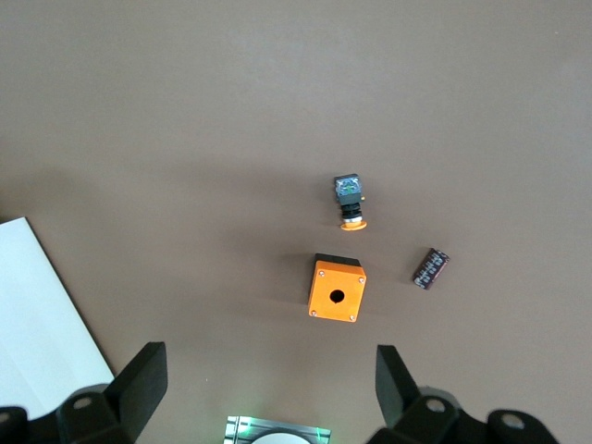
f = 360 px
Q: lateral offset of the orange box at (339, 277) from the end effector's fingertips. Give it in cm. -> Right 7.4 centimeters
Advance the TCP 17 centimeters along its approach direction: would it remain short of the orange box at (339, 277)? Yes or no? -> Yes
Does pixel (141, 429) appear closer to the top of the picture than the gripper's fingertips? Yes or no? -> No
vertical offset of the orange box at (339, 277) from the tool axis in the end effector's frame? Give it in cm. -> Down 5.8 centimeters
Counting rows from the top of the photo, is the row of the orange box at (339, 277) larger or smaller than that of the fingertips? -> Smaller
